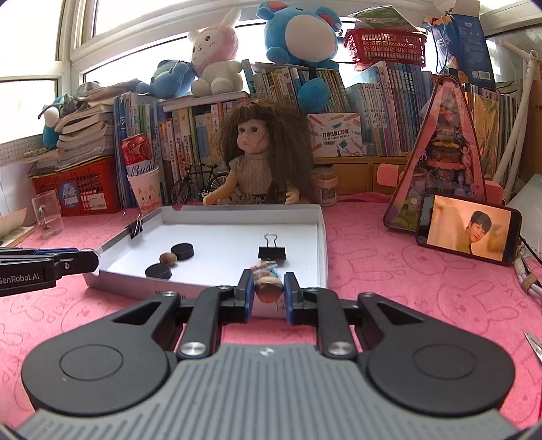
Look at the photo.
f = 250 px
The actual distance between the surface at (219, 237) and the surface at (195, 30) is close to sixty-six centimetres.
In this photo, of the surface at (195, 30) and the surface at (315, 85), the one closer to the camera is the surface at (315, 85).
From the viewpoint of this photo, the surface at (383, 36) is forty-five centimetres away.
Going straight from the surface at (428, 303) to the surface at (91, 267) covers thirty-two centimetres.
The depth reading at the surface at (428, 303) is twenty-one centimetres.
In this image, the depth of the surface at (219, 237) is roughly forty centimetres.
